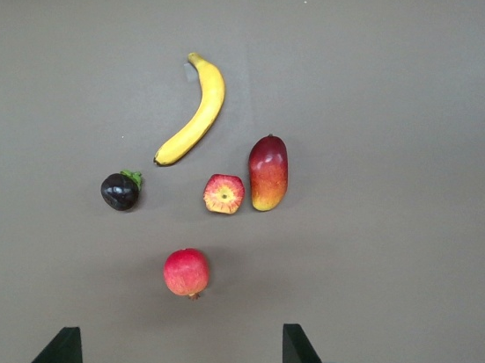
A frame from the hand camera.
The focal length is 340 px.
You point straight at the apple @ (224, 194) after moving 38 mm right and 45 mm up.
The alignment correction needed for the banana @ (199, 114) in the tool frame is 1 mm left and 172 mm up.
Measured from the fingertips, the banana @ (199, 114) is 434 mm away.
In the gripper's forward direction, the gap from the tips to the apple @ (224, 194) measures 373 mm.
